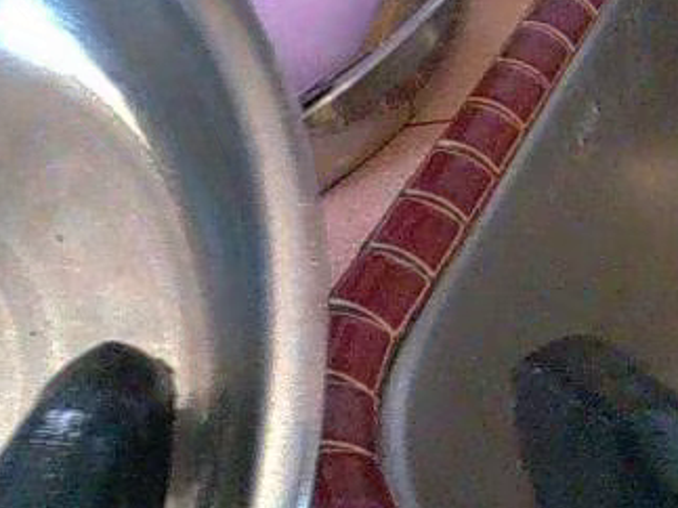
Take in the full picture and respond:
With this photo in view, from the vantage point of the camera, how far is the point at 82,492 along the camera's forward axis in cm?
6.7

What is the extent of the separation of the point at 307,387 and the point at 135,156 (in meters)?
0.065

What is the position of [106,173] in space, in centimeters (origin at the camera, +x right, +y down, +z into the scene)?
(-3.6, -1.2, 12.7)

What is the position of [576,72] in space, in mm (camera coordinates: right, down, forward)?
(69, -53, 255)

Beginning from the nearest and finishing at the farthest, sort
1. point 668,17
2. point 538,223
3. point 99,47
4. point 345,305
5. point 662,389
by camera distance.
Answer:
point 662,389, point 99,47, point 345,305, point 538,223, point 668,17

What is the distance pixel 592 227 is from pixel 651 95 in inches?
2.36

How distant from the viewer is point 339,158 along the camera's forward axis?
22.8 centimetres

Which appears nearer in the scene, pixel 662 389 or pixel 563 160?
pixel 662 389

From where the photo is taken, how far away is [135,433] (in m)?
0.077

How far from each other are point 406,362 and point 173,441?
0.320 ft

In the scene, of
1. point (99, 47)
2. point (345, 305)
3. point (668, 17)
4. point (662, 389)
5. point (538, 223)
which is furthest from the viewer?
point (668, 17)

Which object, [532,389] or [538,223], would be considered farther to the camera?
[538,223]

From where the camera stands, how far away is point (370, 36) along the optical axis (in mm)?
250

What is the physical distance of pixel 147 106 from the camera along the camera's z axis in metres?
0.121

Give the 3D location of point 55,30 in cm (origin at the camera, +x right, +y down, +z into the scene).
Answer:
(-4.4, -3.5, 13.0)

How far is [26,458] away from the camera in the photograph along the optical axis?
70 millimetres

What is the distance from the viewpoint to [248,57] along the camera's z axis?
0.087 m

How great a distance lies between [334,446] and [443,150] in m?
0.095

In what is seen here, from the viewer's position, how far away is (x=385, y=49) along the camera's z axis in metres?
0.209

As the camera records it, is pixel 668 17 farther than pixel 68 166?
Yes

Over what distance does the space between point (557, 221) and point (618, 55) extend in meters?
0.066

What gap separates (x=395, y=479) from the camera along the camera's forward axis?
0.162 m

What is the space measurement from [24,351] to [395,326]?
0.091m
